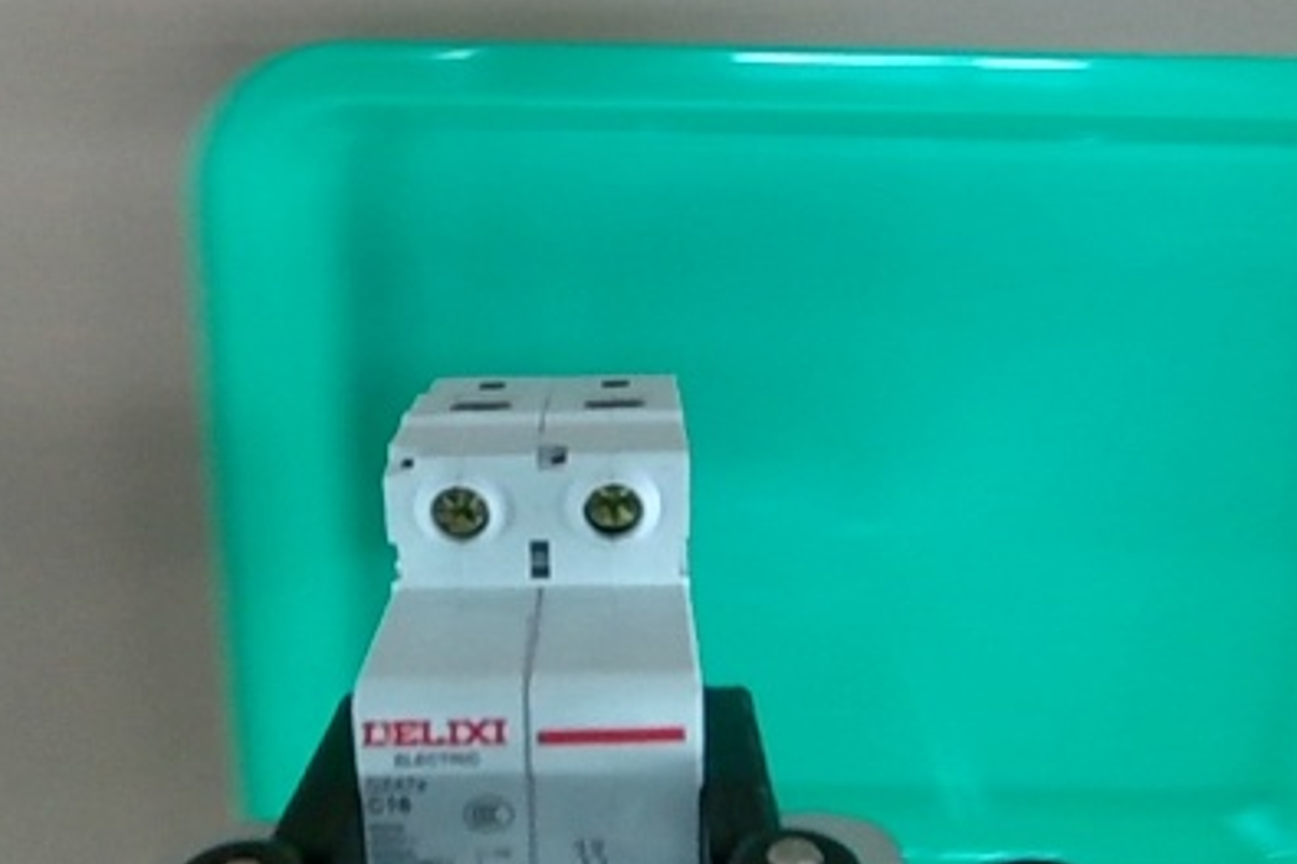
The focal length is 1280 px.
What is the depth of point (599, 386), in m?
0.184
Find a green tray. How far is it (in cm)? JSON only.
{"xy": [1114, 454], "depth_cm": 34.3}
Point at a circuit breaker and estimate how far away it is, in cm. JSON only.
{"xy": [540, 635], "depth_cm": 14.1}
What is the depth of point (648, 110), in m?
0.295
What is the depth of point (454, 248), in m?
0.328
